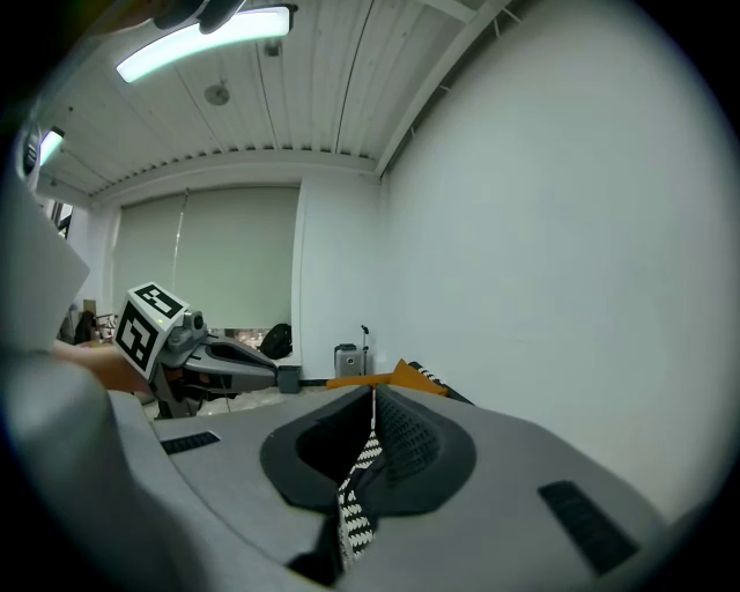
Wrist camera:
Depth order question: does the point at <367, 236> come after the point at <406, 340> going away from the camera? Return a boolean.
true
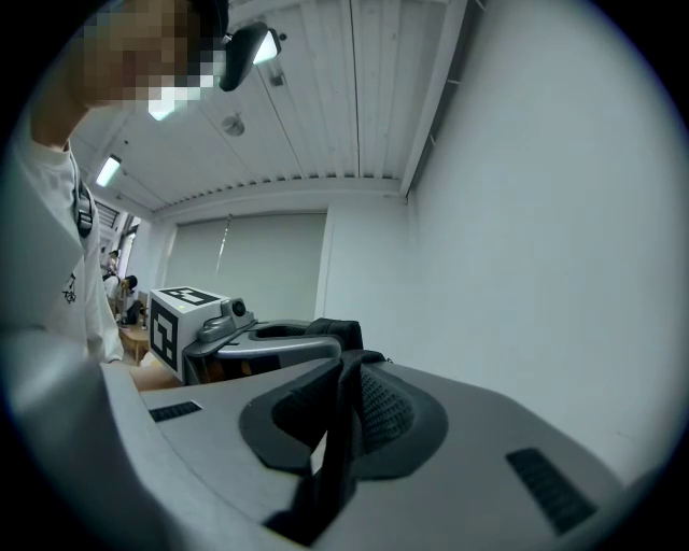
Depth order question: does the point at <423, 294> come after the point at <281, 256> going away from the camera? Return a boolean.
false
